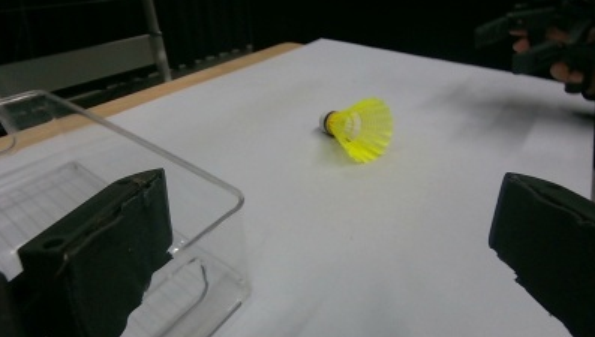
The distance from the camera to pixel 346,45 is 68.4 cm.
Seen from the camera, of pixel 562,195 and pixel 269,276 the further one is pixel 269,276.
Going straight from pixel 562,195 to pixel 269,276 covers 18.1 cm.
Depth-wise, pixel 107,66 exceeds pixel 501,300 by 152.0 cm.
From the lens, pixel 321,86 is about 50.1 cm away.
